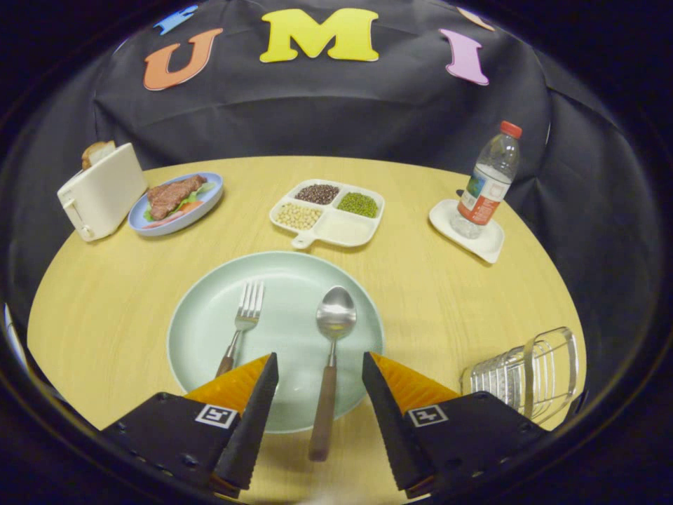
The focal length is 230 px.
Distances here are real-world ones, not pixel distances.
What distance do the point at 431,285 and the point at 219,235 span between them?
0.305 m

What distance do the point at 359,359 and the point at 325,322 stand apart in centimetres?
5.1

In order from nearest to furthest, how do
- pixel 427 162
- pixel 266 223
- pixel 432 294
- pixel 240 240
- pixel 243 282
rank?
pixel 243 282 < pixel 432 294 < pixel 240 240 < pixel 266 223 < pixel 427 162

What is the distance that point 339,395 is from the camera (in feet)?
0.490

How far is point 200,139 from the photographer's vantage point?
557mm

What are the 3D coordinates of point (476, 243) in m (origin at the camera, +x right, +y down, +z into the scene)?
(0.234, -0.018, 0.325)

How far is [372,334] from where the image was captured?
194 mm

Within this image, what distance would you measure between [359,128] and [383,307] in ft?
2.070

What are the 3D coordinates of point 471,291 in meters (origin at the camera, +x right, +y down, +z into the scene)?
(0.182, 0.058, 0.260)

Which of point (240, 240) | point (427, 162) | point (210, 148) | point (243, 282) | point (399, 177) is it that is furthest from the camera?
point (427, 162)

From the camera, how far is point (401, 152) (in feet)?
2.186

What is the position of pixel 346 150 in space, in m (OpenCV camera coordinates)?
(0.036, -0.378, 0.662)

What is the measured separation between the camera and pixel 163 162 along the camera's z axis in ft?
1.884

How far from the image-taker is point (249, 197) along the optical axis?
15.31 inches

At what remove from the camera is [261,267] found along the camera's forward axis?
0.243 meters

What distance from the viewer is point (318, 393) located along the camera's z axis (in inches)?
6.02

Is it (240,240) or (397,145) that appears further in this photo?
(397,145)

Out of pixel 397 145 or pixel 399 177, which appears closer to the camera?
pixel 399 177

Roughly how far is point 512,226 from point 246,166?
665 mm

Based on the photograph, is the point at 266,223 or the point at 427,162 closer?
the point at 266,223

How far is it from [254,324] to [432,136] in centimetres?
78.3

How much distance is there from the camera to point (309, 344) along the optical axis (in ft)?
0.626

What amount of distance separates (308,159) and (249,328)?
518 mm
